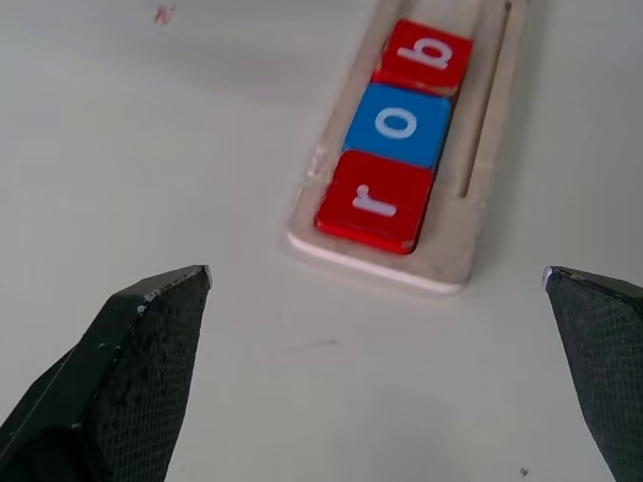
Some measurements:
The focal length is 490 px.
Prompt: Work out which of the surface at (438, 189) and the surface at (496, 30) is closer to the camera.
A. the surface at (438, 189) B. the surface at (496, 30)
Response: A

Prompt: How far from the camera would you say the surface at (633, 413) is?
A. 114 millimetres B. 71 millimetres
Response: B

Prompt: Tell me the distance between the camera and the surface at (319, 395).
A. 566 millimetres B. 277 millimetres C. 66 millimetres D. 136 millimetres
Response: D

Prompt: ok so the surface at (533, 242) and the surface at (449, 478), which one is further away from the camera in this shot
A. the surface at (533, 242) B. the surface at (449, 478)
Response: A

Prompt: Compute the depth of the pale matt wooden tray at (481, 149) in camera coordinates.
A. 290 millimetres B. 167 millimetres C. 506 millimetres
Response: B

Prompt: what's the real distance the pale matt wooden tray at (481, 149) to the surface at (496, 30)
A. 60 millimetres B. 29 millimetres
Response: A

